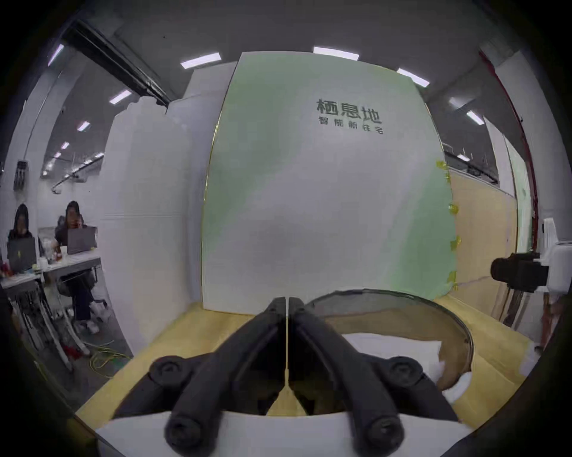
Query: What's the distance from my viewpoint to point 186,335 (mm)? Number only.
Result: 330
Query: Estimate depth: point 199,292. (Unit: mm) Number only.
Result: 491
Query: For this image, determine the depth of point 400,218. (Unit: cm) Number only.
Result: 51.0
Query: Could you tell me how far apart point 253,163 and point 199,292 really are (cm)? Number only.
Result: 45.1
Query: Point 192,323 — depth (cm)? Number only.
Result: 38.5
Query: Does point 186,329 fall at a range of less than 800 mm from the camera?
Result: Yes
